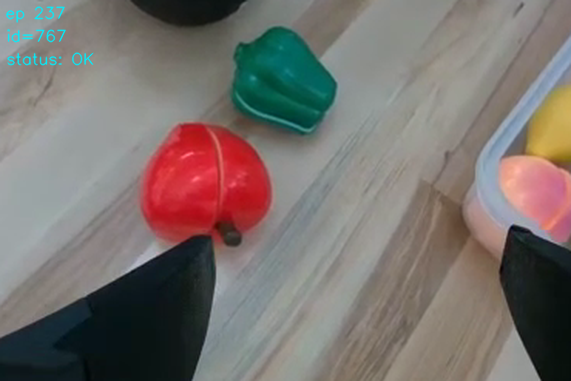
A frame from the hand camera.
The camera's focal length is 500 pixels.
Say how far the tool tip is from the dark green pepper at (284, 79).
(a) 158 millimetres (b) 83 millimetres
a
